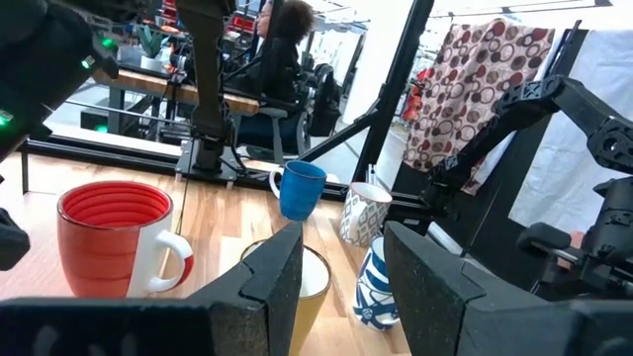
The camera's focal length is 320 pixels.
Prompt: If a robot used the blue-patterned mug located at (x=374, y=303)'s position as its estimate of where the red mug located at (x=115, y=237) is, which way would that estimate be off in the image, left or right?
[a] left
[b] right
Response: b

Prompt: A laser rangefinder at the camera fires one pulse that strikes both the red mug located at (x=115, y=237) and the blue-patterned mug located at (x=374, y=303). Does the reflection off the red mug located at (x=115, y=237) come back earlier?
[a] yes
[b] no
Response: a

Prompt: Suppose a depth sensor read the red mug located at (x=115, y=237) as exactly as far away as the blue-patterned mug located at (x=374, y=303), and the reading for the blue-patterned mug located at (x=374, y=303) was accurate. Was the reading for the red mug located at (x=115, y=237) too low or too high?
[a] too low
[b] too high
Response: b

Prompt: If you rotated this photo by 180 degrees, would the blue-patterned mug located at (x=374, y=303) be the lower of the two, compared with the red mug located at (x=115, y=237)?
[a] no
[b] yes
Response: a

